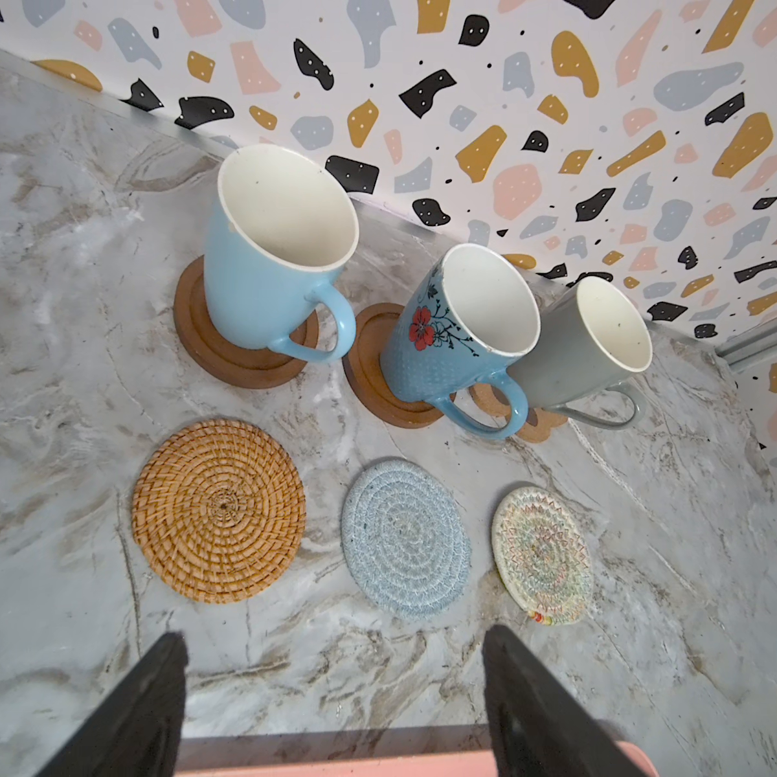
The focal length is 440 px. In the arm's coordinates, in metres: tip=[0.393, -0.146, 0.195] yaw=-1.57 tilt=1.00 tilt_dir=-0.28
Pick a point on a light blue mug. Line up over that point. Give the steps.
Light blue mug: pixel (282, 230)
Spot straight below the gripper: (195, 656)
Error right in the picture ≈ 0.012 m
Error up in the picture ≈ 0.233 m
Picture right, in the arm's axes = (cos(yaw), sin(yaw)) = (cos(-1.57), sin(-1.57)) = (0.001, -1.000)
Picture up, in the arm's axes = (-sin(yaw), cos(yaw)) = (1.000, 0.001)
Move = error right × picture right + error up × picture up = 0.012 × (0.001, -1.000) + 0.233 × (1.000, 0.001) = (0.233, -0.012) m
Goal = tip + move = (0.393, -0.146) + (0.233, -0.012) = (0.626, -0.158) m
Distance to move = √(0.233² + (-0.012)²) = 0.233 m
Lined up before moving (within 0.02 m)? 0.233 ≥ 0.02, so no
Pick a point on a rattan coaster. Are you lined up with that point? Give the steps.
Rattan coaster: pixel (217, 492)
Spot straight below the gripper: (195, 656)
Error right in the picture ≈ 0.001 m
Error up in the picture ≈ 0.085 m
Picture right, in the arm's axes = (cos(yaw), sin(yaw)) = (cos(-1.57), sin(-1.57)) = (0.001, -1.000)
Picture up, in the arm's axes = (-sin(yaw), cos(yaw)) = (1.000, 0.001)
Move = error right × picture right + error up × picture up = 0.001 × (0.001, -1.000) + 0.085 × (1.000, 0.001) = (0.085, -0.001) m
Goal = tip + move = (0.393, -0.146) + (0.085, -0.001) = (0.478, -0.147) m
Distance to move = √(0.085² + (-0.001)²) = 0.085 m
Lined up (within 0.02 m)? 0.085 ≥ 0.02, so no
